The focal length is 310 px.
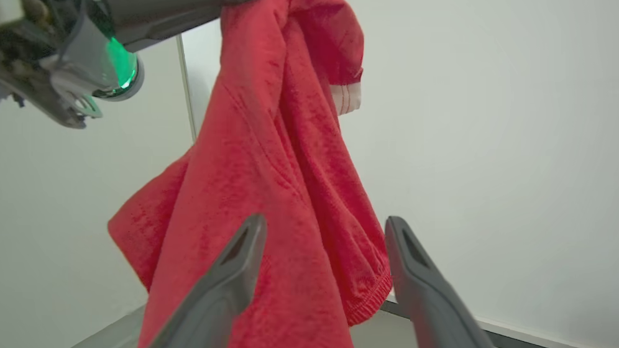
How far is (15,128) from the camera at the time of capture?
591 millimetres

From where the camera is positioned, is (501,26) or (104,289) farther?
(104,289)

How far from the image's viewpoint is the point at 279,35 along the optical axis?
16.7cm

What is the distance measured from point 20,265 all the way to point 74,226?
0.391 ft

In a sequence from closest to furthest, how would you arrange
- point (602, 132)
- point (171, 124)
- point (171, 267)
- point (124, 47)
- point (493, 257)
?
point (171, 267) → point (124, 47) → point (602, 132) → point (493, 257) → point (171, 124)

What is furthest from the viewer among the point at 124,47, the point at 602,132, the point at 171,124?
the point at 171,124

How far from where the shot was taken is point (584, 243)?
537 millimetres

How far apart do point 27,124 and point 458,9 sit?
0.855 meters

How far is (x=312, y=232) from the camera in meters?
0.145

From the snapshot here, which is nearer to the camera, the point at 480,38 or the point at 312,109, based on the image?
the point at 312,109

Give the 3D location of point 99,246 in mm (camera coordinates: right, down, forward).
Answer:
(-498, 172, 725)

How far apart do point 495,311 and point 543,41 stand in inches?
22.80

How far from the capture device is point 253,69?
0.154 meters

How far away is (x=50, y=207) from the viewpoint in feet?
2.101

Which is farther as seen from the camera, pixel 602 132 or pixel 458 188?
pixel 458 188

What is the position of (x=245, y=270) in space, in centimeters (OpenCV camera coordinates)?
(-1.8, 2.7, 8.5)

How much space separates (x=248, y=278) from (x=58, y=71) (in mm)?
125

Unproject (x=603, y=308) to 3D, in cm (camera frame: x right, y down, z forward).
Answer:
(60.1, 27.1, 53.6)

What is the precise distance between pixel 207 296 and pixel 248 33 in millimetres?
134

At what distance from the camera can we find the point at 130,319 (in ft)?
2.569

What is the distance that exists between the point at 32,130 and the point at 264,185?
0.703 metres

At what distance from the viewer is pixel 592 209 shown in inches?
20.51

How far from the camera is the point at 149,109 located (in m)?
0.823
